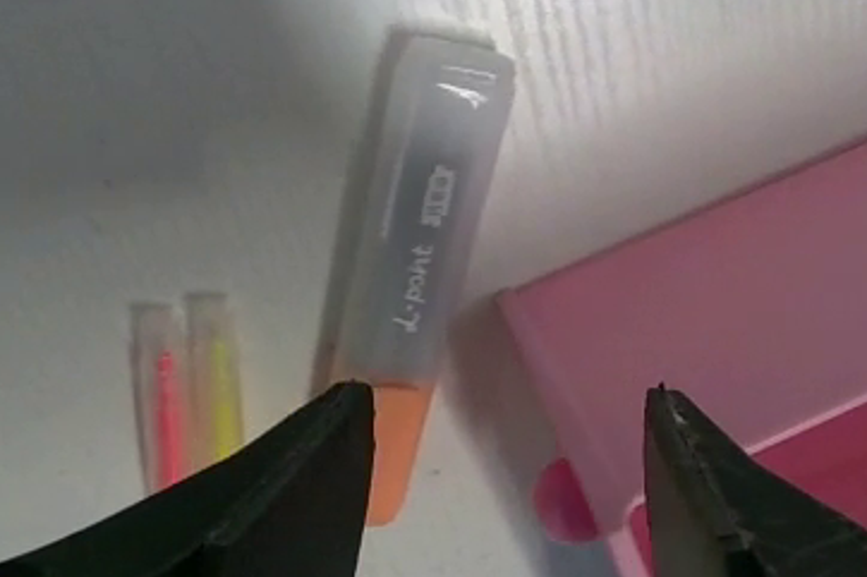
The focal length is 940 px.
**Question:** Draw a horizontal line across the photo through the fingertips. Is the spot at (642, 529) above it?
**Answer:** no

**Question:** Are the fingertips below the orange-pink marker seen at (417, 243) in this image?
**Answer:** yes

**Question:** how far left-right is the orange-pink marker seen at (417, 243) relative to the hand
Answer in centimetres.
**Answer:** 2.1 centimetres left

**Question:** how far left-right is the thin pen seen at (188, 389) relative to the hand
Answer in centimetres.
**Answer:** 7.2 centimetres left

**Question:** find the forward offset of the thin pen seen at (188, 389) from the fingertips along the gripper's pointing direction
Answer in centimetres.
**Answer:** ~3.3 centimetres

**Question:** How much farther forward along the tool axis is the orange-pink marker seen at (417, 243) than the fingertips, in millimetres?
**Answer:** ~56 millimetres

